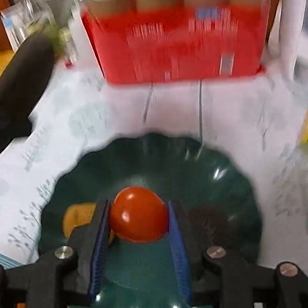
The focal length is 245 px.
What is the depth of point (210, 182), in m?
0.266
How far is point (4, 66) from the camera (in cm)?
49.0
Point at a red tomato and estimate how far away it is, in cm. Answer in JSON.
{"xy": [137, 214], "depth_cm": 10.5}
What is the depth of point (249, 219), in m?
0.219
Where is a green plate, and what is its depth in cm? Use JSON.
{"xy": [225, 187], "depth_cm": 25.3}
